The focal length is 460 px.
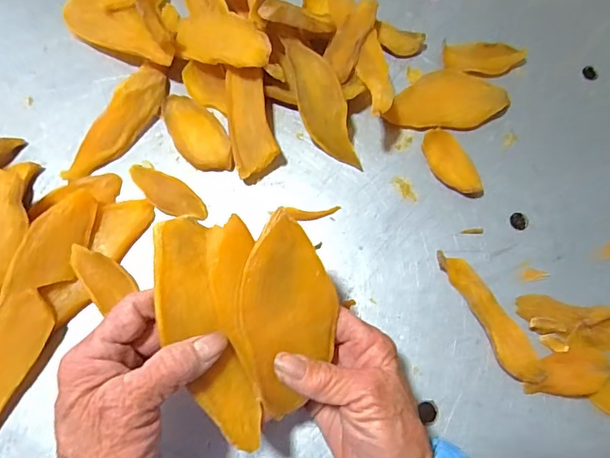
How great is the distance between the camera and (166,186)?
38.6 cm

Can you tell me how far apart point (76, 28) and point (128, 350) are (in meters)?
0.321

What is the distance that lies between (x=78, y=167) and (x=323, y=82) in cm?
21.0

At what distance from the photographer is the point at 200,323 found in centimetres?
27.3

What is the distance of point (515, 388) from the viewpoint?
33.5cm

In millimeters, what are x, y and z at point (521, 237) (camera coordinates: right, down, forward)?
(179, 7, 368)

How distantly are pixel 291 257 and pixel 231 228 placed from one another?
39mm

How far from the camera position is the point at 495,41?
424 millimetres

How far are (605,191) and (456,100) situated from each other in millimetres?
149

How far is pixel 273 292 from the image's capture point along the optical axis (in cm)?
27.3

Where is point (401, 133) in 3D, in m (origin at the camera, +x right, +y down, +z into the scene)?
(0.084, -0.083, 0.398)

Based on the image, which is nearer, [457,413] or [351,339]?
[351,339]

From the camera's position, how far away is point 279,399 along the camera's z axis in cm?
28.2

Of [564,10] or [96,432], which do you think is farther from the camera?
[564,10]

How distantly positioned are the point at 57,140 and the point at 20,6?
14.7cm

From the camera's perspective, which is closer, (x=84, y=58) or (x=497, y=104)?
(x=497, y=104)

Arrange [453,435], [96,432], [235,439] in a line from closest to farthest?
[96,432]
[235,439]
[453,435]

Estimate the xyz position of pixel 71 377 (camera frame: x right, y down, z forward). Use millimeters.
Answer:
(-116, 74, 243)

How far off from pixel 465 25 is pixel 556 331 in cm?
29.1

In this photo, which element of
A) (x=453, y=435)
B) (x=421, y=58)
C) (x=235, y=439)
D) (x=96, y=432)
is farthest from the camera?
(x=421, y=58)

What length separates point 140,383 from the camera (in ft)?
0.794

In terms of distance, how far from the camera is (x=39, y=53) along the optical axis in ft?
1.435

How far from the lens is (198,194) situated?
1.265 feet
